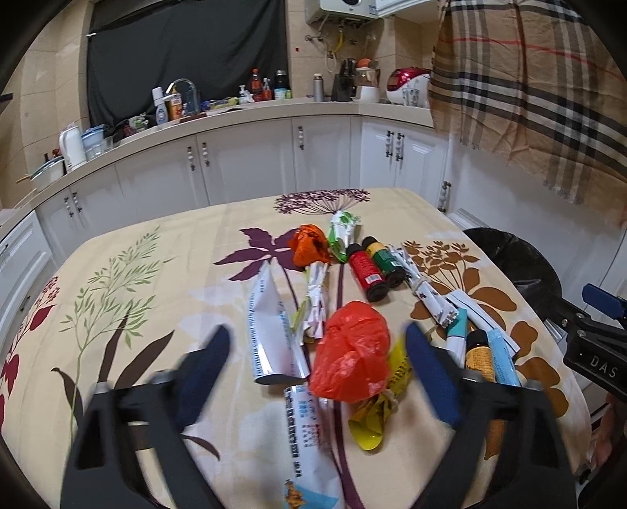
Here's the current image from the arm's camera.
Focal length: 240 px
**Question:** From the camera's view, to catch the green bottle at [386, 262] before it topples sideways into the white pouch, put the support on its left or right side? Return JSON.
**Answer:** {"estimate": "left"}

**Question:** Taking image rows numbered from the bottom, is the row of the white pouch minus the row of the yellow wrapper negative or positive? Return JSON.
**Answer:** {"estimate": "positive"}

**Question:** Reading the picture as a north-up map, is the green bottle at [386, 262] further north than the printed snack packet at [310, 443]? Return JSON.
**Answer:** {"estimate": "yes"}

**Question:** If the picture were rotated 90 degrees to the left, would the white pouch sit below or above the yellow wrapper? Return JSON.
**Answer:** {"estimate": "below"}

